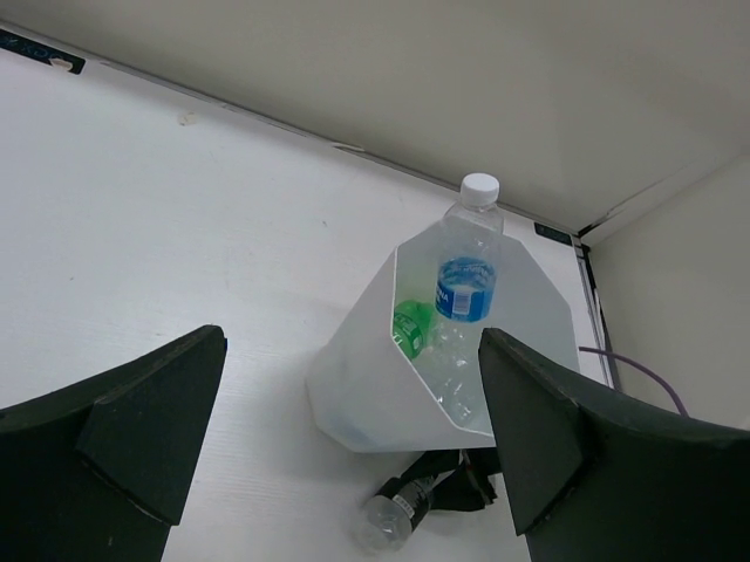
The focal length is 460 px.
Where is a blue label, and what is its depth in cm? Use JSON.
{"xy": [466, 280], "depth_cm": 45.3}
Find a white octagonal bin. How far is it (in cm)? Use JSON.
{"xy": [373, 404], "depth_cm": 43.1}
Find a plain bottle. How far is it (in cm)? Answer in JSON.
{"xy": [447, 363], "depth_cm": 54.0}
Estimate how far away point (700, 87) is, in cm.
71.2
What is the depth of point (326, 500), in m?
0.563
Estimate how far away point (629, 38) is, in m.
0.644
